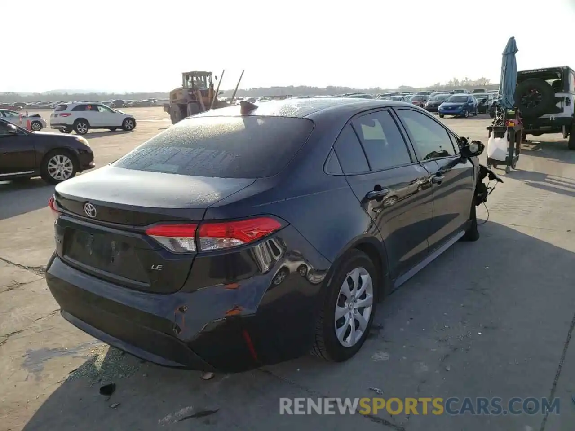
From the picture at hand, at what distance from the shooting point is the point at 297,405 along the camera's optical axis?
2637 mm

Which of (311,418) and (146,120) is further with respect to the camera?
(146,120)

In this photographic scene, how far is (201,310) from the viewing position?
2.24 m

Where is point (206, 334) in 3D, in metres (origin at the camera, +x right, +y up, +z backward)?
(-0.40, -0.60, -2.26)

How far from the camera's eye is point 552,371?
287 centimetres

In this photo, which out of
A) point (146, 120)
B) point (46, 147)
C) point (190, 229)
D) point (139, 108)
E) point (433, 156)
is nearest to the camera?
point (190, 229)

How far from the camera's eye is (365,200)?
9.86 feet

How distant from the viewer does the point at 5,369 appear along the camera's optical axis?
3.06 meters

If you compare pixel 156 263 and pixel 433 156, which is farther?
pixel 433 156

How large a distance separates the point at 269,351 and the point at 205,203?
0.88 meters

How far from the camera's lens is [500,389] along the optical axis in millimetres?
2707

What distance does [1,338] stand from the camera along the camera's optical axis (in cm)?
345

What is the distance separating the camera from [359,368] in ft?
9.72

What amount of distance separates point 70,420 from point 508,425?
243 cm

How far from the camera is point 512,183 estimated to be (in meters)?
8.44

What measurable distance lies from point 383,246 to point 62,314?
2.21 m

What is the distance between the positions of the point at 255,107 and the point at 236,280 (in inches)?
65.9

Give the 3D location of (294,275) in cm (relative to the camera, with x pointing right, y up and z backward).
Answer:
(4, -33, -246)

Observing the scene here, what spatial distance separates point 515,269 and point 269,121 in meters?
2.98

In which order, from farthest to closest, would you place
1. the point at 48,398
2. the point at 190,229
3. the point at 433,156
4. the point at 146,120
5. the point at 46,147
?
1. the point at 146,120
2. the point at 46,147
3. the point at 433,156
4. the point at 48,398
5. the point at 190,229

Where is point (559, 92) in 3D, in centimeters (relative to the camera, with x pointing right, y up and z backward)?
(760, 344, -1259)

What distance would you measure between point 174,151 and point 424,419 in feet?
7.41

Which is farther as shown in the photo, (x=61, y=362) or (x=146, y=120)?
(x=146, y=120)
